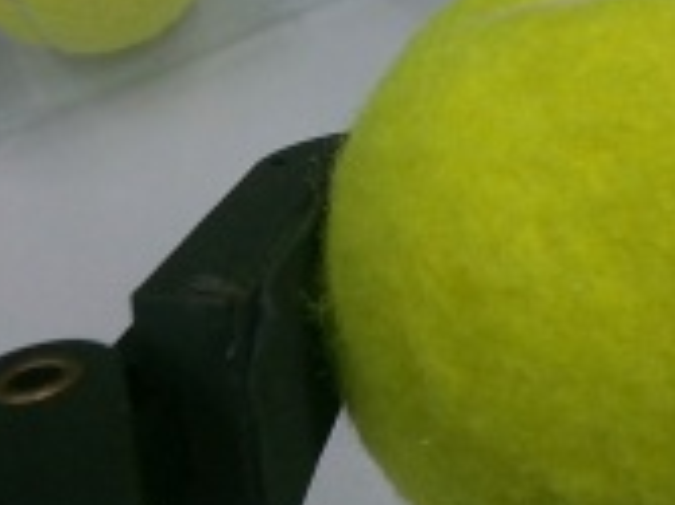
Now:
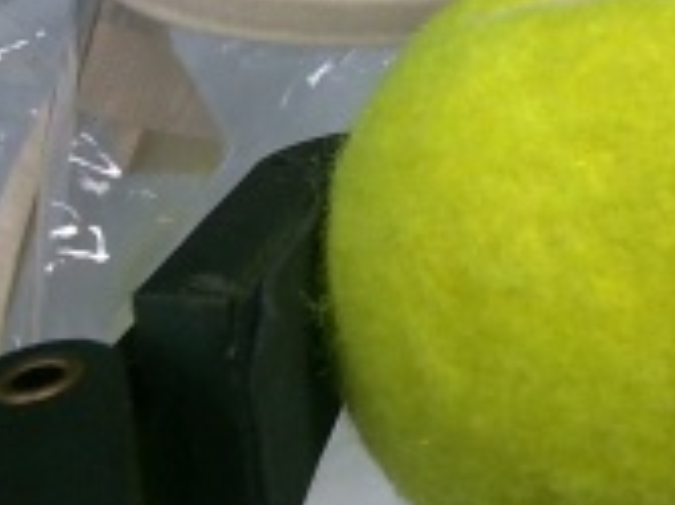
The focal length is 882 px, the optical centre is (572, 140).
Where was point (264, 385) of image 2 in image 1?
on the gripper
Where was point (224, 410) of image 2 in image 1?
on the gripper
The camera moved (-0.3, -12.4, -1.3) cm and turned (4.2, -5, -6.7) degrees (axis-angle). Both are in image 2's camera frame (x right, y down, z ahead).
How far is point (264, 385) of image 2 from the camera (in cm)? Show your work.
Same point in image 1: it moves with the camera, so can't triangulate
Depth by eye ≈ 7.0 cm
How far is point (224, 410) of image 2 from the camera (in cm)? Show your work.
Same point in image 1: it moves with the camera, so can't triangulate
Depth by eye ≈ 6.8 cm
